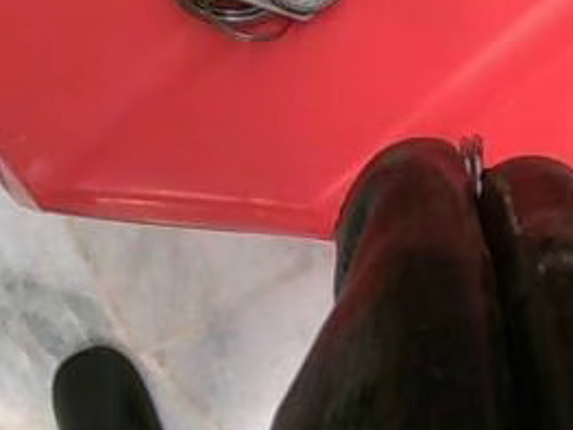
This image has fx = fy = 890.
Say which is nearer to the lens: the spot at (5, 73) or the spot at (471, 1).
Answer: Pretty sure it's the spot at (471, 1).
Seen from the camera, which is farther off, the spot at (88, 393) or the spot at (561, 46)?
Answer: I think the spot at (88, 393).
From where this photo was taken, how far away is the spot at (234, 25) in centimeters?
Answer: It's 21.0 cm away.
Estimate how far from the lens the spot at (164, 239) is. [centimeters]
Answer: About 65.0 cm from the camera.
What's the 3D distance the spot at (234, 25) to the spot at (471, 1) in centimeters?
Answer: approx 5.7 cm
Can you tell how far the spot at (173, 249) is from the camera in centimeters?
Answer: Estimated at 64.8 cm.
